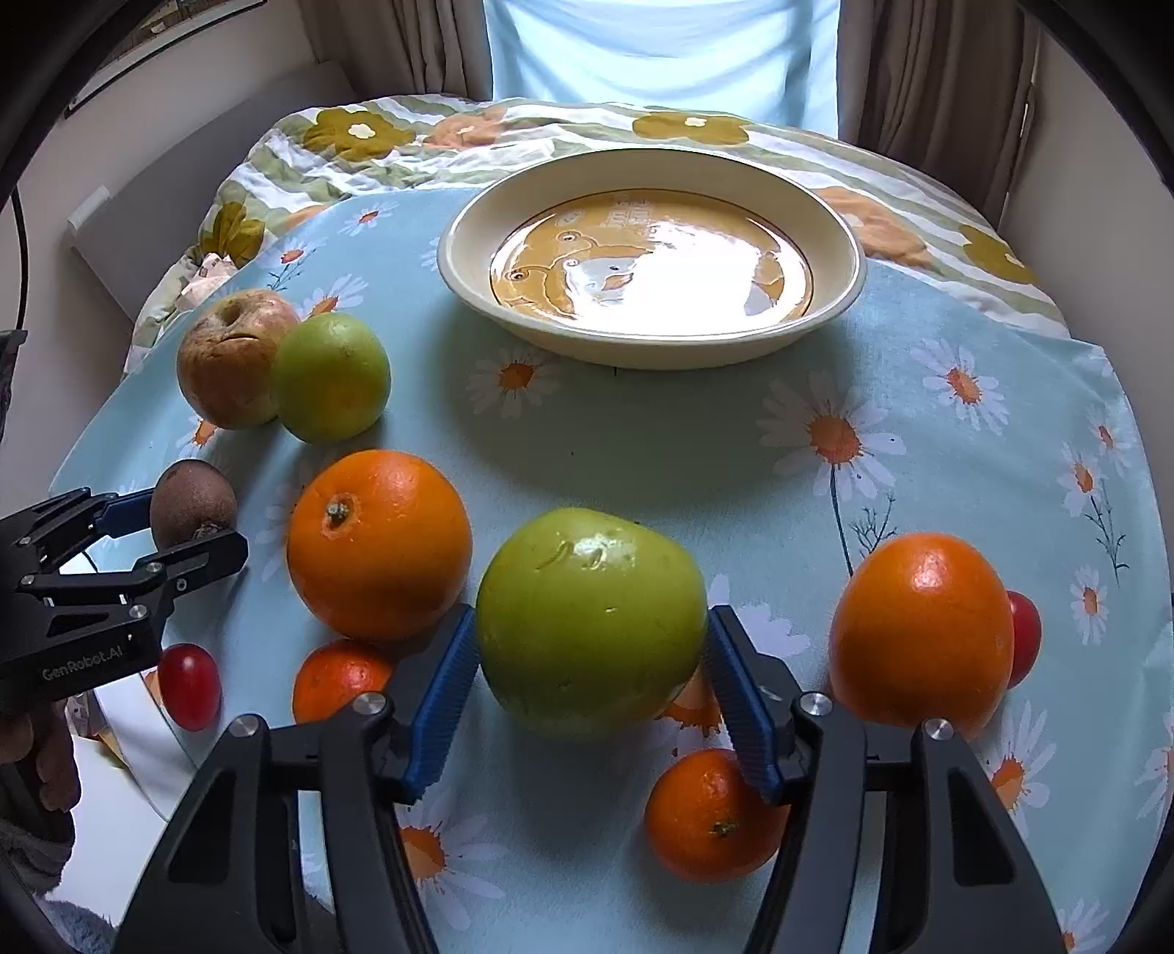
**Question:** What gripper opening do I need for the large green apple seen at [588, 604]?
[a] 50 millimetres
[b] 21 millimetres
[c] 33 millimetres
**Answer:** a

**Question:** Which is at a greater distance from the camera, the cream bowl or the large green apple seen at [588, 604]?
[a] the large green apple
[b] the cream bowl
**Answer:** b

